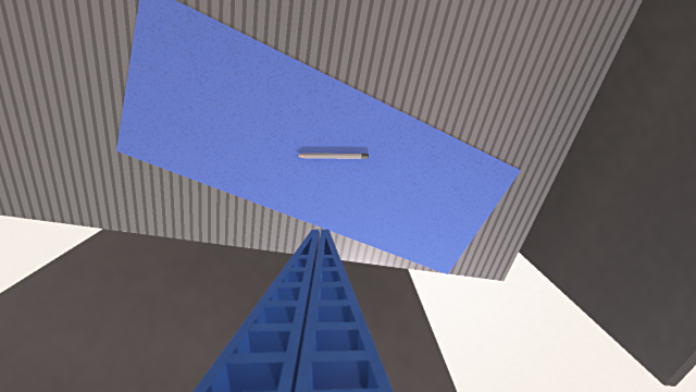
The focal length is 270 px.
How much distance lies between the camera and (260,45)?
1.195ft

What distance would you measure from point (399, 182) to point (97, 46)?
456mm

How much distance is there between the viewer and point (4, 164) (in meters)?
0.410

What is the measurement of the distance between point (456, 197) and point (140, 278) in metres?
0.874

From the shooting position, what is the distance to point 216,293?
0.786 metres

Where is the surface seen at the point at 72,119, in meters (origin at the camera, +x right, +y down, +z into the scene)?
(-0.393, -0.109, 0.390)

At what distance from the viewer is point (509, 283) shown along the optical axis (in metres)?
1.661

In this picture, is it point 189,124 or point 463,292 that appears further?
point 463,292

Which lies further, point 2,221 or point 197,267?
point 2,221

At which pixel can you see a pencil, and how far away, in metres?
(334, 156), 0.417 metres

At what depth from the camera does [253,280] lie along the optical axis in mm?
862

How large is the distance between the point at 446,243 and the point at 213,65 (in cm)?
46.3

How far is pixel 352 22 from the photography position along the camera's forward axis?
1.184ft

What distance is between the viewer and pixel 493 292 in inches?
66.18

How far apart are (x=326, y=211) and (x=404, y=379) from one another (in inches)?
19.02

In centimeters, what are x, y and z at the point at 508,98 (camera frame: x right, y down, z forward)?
(23.8, -14.5, 40.7)

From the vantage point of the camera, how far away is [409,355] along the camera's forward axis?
716 mm

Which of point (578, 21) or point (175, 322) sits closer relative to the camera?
point (578, 21)
